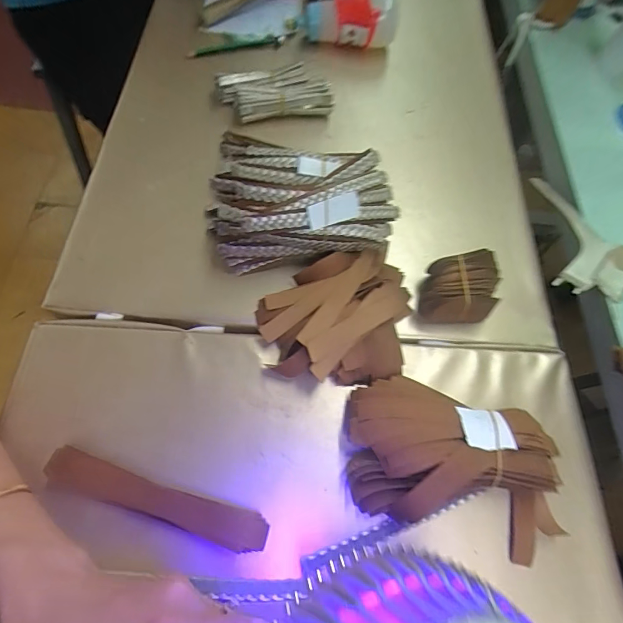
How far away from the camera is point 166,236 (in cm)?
43.0

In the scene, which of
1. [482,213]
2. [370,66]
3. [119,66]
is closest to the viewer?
[482,213]

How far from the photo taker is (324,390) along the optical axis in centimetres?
36.7

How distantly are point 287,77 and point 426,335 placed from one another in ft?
1.120

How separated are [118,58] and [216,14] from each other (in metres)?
0.277

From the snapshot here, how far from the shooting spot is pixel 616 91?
1.738 ft

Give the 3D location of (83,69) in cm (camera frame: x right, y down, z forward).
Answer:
(-42.0, -44.7, 72.7)

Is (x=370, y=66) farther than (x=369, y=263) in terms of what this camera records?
Yes

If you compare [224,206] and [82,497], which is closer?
[82,497]

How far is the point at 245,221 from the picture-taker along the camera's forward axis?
359mm

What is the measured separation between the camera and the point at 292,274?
1.351 ft

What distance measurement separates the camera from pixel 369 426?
32.6 cm

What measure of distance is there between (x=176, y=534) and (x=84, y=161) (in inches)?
38.00

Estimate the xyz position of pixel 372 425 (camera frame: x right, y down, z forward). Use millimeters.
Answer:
(50, 94, 325)

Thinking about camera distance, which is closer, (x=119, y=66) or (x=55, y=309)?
(x=55, y=309)

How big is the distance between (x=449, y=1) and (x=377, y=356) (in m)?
0.604

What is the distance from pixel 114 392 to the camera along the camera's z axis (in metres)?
0.353

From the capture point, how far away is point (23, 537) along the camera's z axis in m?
0.241

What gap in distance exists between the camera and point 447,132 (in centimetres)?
49.1

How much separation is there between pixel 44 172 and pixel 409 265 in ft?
3.922

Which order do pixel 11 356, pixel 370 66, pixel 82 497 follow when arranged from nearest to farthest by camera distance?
1. pixel 82 497
2. pixel 370 66
3. pixel 11 356

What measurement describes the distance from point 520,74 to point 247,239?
0.505 meters

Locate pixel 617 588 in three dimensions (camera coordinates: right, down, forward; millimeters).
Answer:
(259, 234, 334)
